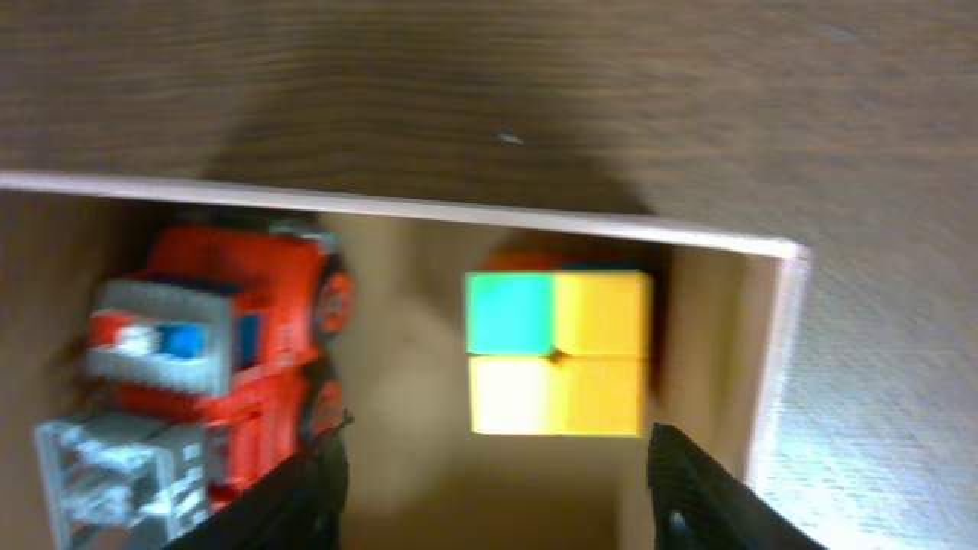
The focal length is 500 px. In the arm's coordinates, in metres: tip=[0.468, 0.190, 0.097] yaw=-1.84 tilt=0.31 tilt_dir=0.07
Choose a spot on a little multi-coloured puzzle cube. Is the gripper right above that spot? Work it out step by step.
Little multi-coloured puzzle cube: at (558, 323)
Where the gripper would land: (503, 368)
Offset right in the picture ≈ 0.016 m
Offset up in the picture ≈ 0.015 m
Picture right, in the arm's axes = (cos(yaw), sin(yaw)) = (cos(-1.84), sin(-1.84)) = (-0.266, -0.964)
Picture up, in the arm's axes = (-sin(yaw), cos(yaw)) = (0.964, -0.266)
Move = offset right × picture right + offset up × picture up = 0.016 × (-0.266, -0.964) + 0.015 × (0.964, -0.266) = (0.010, -0.019) m
Target = tip + move = (0.468, 0.190) + (0.010, -0.019) = (0.478, 0.171) m
Distance to move = √(0.010² + (-0.019)²) = 0.021 m
Lined up (within 0.02 m)? 0.021 ≥ 0.02, so no
